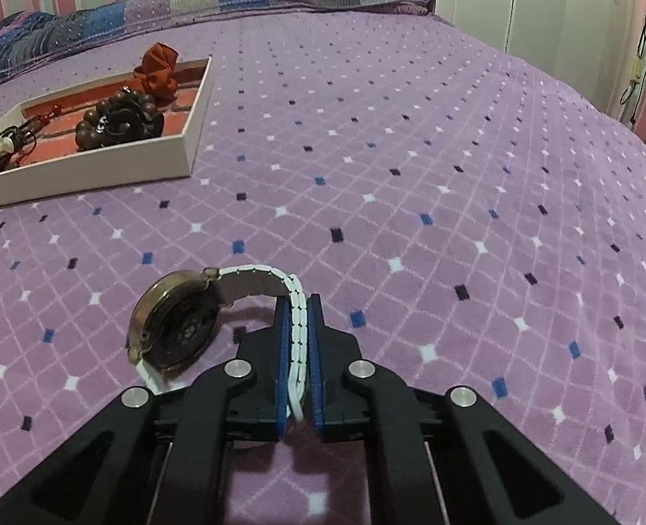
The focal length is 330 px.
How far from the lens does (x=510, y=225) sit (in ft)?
0.611

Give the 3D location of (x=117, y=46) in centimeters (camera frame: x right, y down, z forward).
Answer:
(-58.1, -60.7, 64.8)

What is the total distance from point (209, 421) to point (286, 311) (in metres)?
0.054

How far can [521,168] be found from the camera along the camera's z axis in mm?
236

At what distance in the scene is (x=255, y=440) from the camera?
0.232 feet

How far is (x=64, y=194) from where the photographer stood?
20.0cm

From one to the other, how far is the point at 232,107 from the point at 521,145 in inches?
11.76

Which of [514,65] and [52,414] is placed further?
[514,65]

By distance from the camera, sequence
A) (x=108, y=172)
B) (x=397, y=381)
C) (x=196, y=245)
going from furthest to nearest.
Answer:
(x=108, y=172) > (x=196, y=245) > (x=397, y=381)

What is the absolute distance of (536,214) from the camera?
196 millimetres

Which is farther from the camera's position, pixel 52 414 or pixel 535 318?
pixel 535 318

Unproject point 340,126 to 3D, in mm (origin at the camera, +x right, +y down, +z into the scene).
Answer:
(17, -118, 272)

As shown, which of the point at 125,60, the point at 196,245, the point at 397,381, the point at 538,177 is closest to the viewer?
the point at 397,381

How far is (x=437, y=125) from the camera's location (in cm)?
28.2

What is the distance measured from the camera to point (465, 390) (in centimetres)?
7.3

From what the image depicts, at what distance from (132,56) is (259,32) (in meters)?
0.290

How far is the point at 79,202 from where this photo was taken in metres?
0.193

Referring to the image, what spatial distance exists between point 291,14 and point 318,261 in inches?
39.23

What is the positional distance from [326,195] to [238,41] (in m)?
0.519

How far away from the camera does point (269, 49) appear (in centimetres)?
46.8

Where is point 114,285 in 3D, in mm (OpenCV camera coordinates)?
(-110, 15, 149)

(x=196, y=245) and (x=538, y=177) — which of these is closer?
(x=196, y=245)

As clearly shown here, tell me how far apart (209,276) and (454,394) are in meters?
0.095
